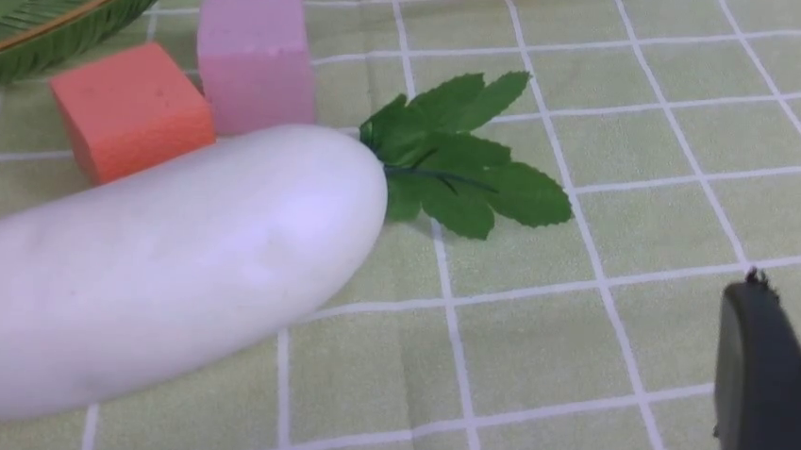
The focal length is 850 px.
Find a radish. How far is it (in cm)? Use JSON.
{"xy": [125, 275], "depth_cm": 19.8}
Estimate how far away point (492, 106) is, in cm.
27.0
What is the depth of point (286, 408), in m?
0.227
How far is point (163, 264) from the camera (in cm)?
20.1
